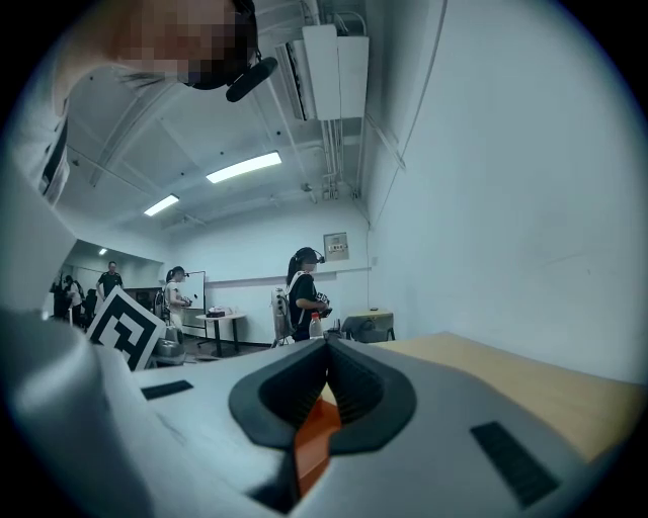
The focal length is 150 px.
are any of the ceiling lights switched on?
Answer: yes, they're on
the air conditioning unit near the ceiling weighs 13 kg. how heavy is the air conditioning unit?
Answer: 13 kg
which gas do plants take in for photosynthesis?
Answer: carbon dioxide
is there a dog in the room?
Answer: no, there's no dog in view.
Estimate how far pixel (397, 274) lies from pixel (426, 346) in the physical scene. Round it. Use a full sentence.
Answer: Taking depth into account, pixel (426, 346) and pixel (397, 274) are 1.2 m apart.
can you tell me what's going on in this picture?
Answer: a fisheye view from a gripper with dark jaws around something orange, in a white-walled room where several people are standing in the background and one person leans in close at the top left.
